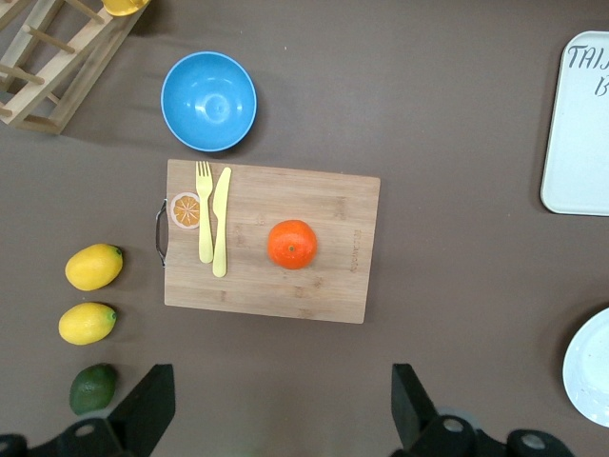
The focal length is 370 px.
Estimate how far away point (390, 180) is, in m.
0.57
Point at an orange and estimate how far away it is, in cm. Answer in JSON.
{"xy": [292, 240], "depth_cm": 52.3}
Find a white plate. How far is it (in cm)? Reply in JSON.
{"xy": [576, 173], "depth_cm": 56.5}
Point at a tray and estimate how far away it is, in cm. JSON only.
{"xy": [337, 204], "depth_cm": 57.2}
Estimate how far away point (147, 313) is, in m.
0.62
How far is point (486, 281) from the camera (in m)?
0.60
